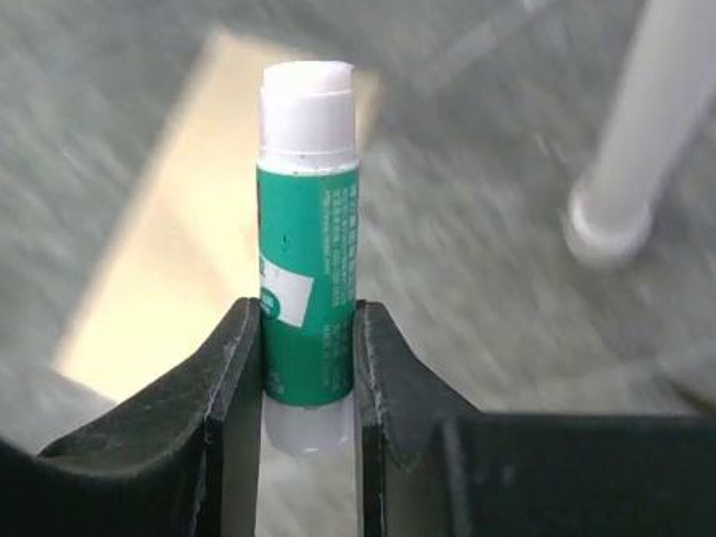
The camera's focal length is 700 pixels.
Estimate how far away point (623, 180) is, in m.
0.249
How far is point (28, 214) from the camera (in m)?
0.418
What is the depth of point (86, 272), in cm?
40.0
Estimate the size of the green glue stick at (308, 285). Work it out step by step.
Actual size: about 7.7 cm
Edges: (308, 61), (308, 452)
Size in the image = 452 - 61 = 391 px
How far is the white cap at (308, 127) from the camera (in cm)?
12.3
